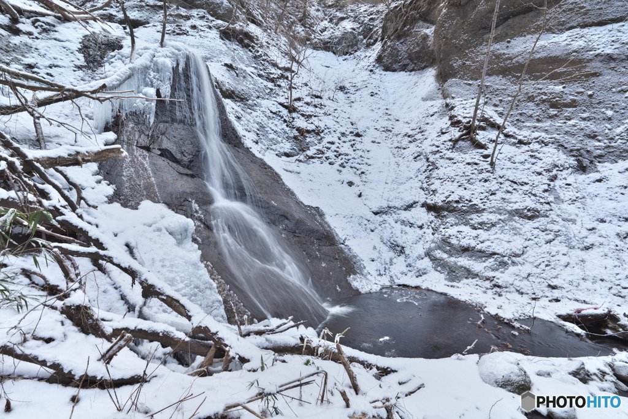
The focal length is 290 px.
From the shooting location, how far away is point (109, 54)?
6.77 m

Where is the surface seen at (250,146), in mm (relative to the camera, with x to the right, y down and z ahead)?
(-1924, -1905, 8719)

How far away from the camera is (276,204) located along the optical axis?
7.02m

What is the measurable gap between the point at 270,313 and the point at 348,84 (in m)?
13.2

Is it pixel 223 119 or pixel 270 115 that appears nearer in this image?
pixel 223 119

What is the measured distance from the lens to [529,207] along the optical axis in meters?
7.52

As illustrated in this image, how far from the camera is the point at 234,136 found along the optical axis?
820 centimetres

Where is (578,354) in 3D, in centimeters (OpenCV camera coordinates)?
(400, 219, 435)

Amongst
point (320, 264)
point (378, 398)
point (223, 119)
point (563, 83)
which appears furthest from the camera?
point (563, 83)

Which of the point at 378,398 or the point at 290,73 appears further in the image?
the point at 290,73

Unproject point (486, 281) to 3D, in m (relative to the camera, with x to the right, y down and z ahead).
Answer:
(4.06, 1.70, 6.79)

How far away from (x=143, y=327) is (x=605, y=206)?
31.8 ft

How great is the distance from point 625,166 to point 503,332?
6.22 m

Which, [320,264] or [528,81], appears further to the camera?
[528,81]

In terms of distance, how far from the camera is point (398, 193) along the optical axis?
9516 millimetres

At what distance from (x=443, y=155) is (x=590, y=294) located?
524cm

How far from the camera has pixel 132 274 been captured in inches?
85.8

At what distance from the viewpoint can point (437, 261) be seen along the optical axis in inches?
297

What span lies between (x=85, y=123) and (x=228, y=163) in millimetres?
2806

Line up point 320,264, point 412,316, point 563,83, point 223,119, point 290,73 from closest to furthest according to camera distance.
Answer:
point 412,316, point 320,264, point 223,119, point 563,83, point 290,73

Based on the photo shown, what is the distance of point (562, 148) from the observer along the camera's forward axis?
8.31 meters

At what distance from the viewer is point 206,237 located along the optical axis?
4.71m

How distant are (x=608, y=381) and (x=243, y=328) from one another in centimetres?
391
